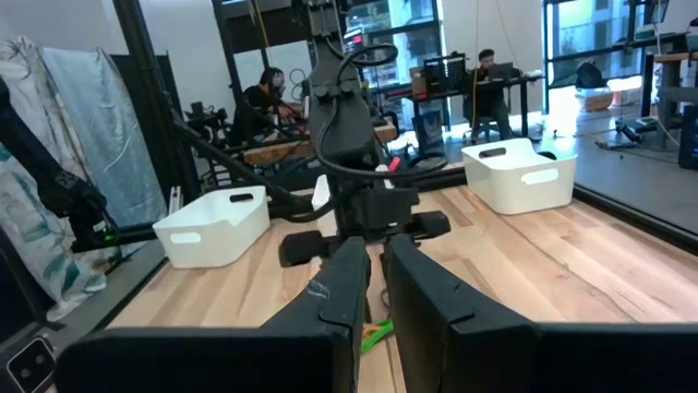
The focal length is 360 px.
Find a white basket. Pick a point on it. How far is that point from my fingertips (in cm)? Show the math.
Where the fingertips would meet: pixel (382, 257), depth ≈ 10.9 cm
White basket: pixel (207, 234), depth ≈ 56.9 cm
Ahead = object depth - fingertip depth = 56.9 - 10.9 = 46.0 cm
Right of the fingertips ≈ -23.5 cm
Down from the fingertips ≈ 4.1 cm
Distance = √(ahead² + right² + down²) = √(46.0² + (-23.5)² + 4.1²) = 51.8 cm
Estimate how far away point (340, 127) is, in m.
0.319
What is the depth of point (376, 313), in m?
0.398
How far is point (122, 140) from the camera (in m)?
1.552
